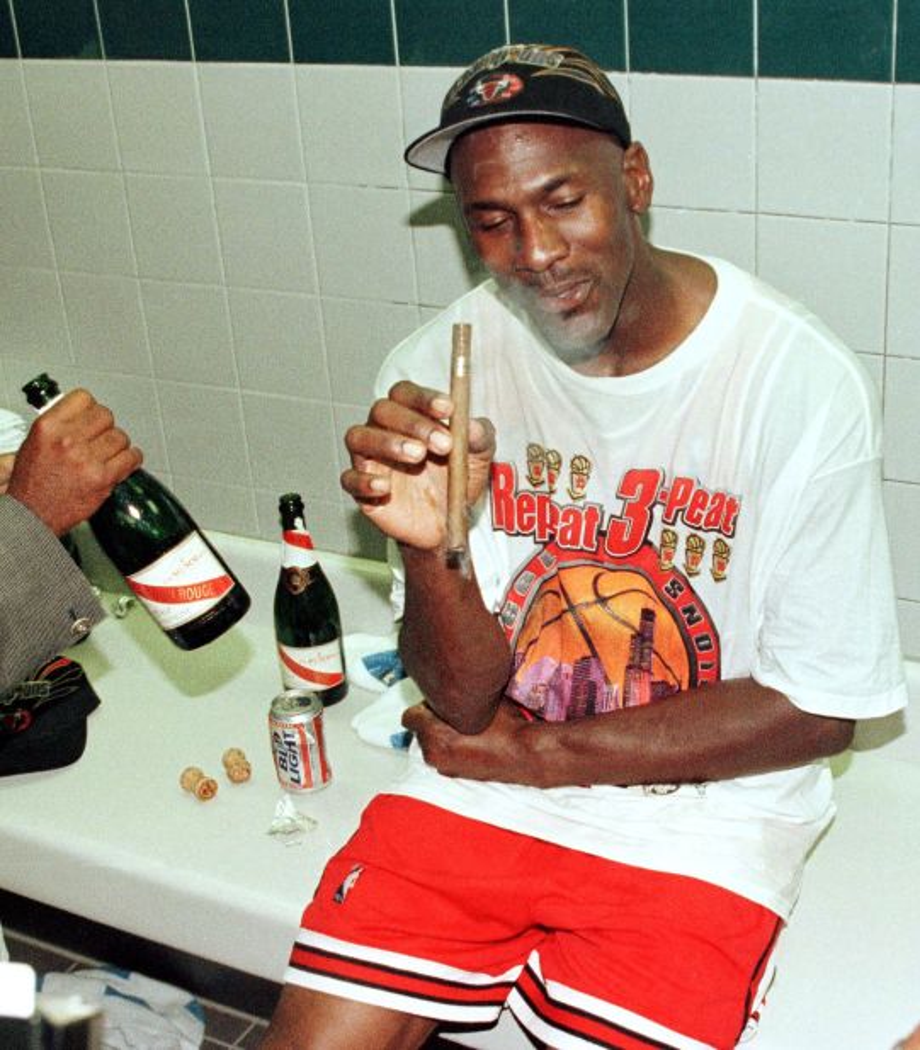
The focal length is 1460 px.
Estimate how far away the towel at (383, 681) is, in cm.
230.3
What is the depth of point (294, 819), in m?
1.968
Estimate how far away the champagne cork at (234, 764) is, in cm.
209.6
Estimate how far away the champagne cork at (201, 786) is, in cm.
206.6
